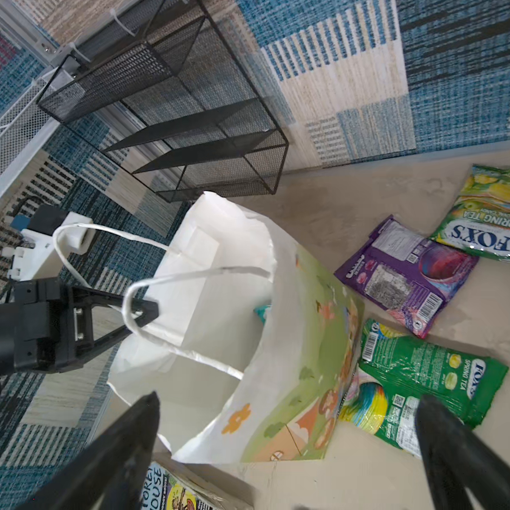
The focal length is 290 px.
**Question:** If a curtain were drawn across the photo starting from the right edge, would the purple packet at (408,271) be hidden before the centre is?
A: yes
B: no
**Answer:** A

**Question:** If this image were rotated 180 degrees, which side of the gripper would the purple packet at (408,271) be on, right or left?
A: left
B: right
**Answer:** A

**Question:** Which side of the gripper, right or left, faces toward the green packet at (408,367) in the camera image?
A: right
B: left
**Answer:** A

